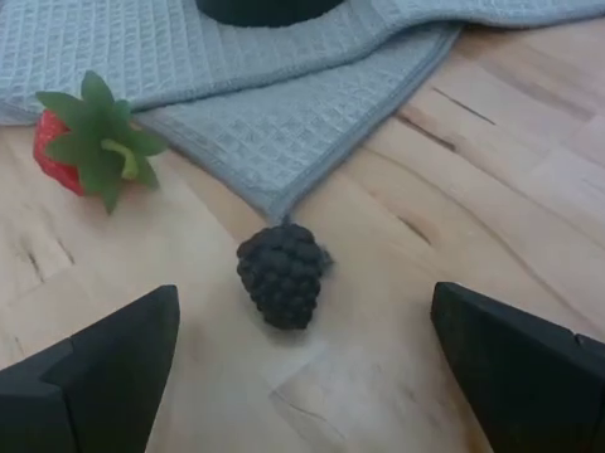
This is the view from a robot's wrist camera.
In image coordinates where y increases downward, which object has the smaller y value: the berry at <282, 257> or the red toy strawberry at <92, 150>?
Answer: the red toy strawberry
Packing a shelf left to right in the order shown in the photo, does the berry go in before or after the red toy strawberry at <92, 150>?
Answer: after
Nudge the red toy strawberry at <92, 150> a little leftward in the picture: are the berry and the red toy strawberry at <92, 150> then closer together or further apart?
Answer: further apart
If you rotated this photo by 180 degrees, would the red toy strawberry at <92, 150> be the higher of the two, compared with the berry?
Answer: no
